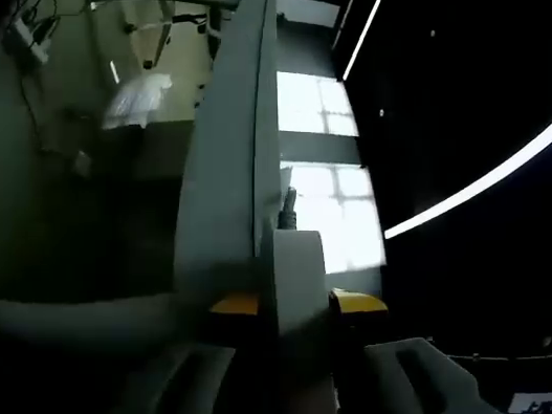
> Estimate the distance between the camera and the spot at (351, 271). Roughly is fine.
About 2.8 m
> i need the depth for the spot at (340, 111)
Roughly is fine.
About 3.9 m
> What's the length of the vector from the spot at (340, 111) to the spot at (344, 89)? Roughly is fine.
About 0.8 m
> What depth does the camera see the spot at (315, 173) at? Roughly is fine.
About 3.3 m
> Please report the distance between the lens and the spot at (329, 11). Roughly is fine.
About 3.7 m
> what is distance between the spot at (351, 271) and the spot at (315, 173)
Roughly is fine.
About 1.5 m
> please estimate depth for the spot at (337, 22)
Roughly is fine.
About 4.0 m
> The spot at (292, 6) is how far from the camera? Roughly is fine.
About 3.6 m
